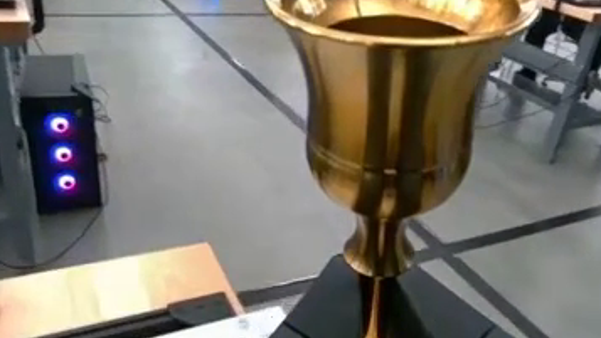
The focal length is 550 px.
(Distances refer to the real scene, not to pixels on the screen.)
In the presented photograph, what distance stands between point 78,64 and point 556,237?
7.088 ft

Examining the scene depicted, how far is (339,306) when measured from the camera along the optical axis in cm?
8.0

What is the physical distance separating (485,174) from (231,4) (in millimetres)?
3480

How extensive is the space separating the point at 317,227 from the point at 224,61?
2.14 meters

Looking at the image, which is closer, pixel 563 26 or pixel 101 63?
pixel 563 26

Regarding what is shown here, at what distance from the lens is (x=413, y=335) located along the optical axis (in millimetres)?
77

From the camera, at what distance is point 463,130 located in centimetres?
8.3

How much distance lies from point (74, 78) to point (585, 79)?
2.55m

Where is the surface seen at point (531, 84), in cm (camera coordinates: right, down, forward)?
(153.6, -55.9, 358.2)

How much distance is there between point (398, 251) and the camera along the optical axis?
0.09 metres

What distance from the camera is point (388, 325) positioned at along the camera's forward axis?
0.304 feet

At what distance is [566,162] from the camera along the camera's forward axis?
10.212 feet

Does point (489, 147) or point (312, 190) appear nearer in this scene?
point (312, 190)

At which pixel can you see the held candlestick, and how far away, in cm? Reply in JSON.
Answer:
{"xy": [398, 89], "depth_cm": 7.4}

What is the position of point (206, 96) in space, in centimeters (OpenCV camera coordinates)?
(-57.1, -43.9, 337.9)

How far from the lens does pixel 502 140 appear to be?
3.29 m

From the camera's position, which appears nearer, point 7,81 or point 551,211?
point 7,81

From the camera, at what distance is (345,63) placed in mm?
74
